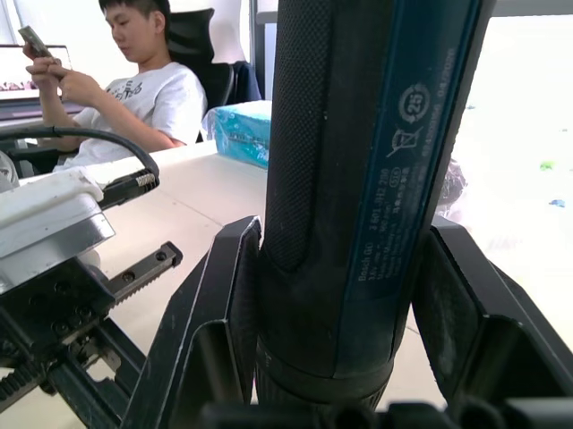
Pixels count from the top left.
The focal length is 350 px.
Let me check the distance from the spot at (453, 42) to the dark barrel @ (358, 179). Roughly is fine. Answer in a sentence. The Euclidean distance from the spot at (453, 42) to the dark barrel @ (358, 179) measures 26 mm.
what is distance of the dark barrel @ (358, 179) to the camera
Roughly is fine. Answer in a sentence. From the viewpoint of this photo, the dark barrel @ (358, 179) is 60 mm away.
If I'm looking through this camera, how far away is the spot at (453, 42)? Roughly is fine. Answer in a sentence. The spot at (453, 42) lies at roughly 55 mm from the camera.
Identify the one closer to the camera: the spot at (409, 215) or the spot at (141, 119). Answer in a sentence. Comparing how far the spot at (409, 215) and the spot at (141, 119) are from the camera, the nearer is the spot at (409, 215).
